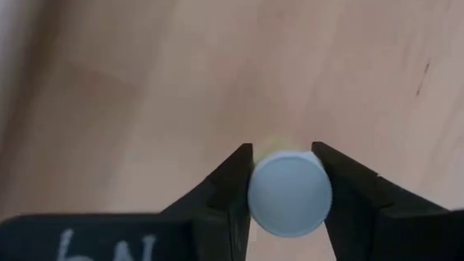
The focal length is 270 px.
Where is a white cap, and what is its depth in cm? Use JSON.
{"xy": [290, 185], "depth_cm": 8.1}
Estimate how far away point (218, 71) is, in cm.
15.7
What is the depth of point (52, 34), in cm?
14.6
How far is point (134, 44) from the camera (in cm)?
15.1
